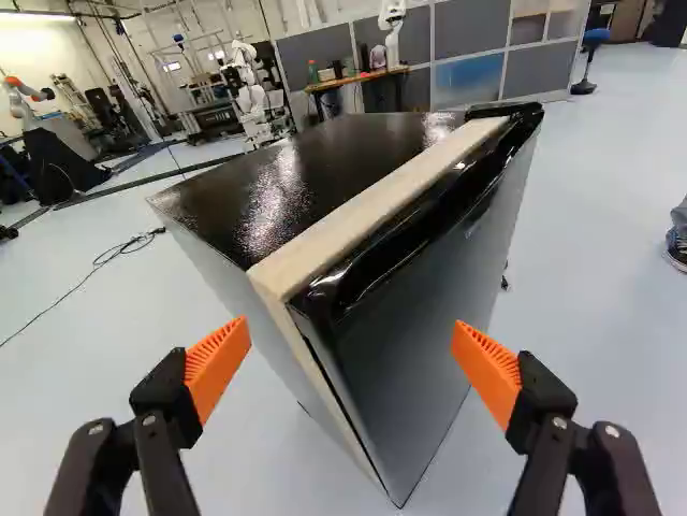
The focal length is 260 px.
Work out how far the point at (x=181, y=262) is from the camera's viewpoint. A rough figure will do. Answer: The depth is 1.81 m.
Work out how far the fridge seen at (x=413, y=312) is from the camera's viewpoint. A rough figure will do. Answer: The depth is 0.26 m.
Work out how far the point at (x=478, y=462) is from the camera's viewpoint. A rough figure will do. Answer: The depth is 0.65 m.
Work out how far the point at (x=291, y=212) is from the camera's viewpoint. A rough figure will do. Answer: The depth is 0.27 m.
